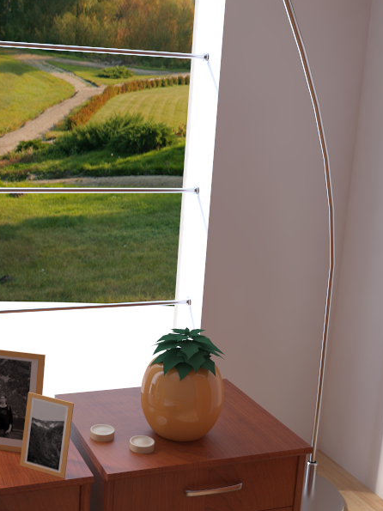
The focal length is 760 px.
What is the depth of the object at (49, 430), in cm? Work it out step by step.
Edge pixels: (52, 397), (42, 472)
Actual size ~ 13.7 cm
Size in pixels = sqrt((52 - 42)**2 + (472 - 397)**2) = 76 px
Distance from the camera = focal length * actual size / size in pixels = 760 * 13.7 / 76 = 137.0 cm
